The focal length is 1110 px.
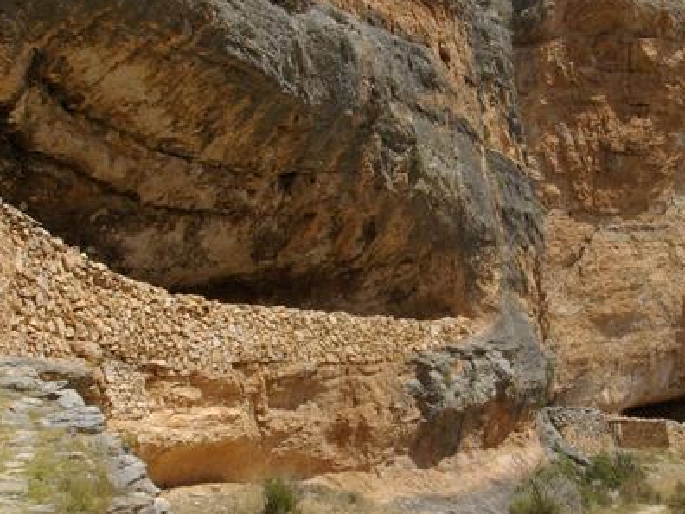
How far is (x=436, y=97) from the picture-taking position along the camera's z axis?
16.9m

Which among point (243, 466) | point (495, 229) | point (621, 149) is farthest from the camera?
point (621, 149)

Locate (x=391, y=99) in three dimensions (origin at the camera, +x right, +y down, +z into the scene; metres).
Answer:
(0.68, -2.15, 15.14)

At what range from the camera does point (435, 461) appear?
604 inches

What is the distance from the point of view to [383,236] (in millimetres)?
15728

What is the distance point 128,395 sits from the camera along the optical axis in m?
10.7

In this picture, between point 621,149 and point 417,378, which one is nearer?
point 417,378

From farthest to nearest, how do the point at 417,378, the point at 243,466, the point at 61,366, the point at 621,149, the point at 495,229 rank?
the point at 621,149 > the point at 495,229 > the point at 417,378 > the point at 243,466 > the point at 61,366

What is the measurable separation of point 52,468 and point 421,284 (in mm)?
10212

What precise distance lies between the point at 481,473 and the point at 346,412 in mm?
3253

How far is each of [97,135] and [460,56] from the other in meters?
8.66

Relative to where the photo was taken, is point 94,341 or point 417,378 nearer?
point 94,341

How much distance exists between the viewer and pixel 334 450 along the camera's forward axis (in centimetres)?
1360

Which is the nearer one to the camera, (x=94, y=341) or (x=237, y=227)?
(x=94, y=341)

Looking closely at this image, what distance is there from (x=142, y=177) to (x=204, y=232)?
155 centimetres

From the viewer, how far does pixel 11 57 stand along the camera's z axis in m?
10.2

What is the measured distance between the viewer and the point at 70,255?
10.4m

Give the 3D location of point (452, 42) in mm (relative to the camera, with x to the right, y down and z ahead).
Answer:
(1851, -3612, 18559)

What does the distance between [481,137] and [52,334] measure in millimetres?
10438

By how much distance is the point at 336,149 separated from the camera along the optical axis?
560 inches

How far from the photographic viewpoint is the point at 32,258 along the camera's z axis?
9901 millimetres

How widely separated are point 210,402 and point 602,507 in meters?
6.73

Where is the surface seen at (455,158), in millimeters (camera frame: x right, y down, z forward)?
(1735, -1507, 16893)
